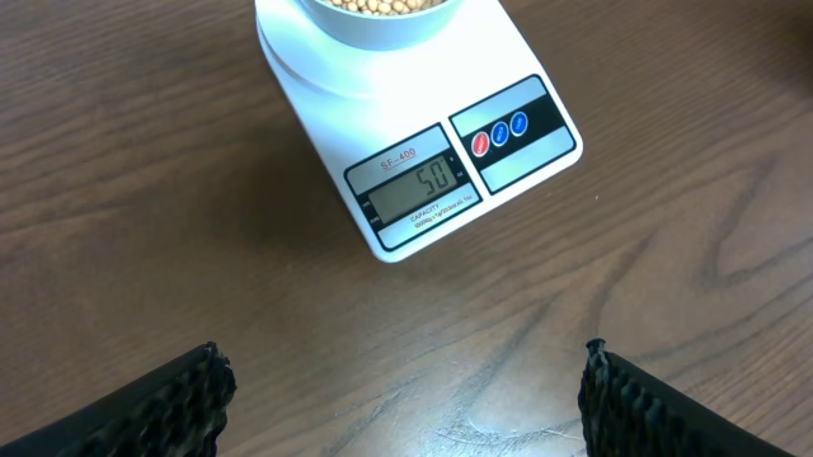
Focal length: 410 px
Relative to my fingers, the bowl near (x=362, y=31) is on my left.
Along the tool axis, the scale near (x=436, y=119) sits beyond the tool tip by 7.3 in.
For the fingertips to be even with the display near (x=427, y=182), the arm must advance 6.5 in.
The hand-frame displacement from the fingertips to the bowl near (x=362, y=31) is 0.9 in to the left, 2.8 in up and 6.3 in forward.
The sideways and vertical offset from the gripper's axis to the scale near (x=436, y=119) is 0.7 in to the right and 0.8 in up.
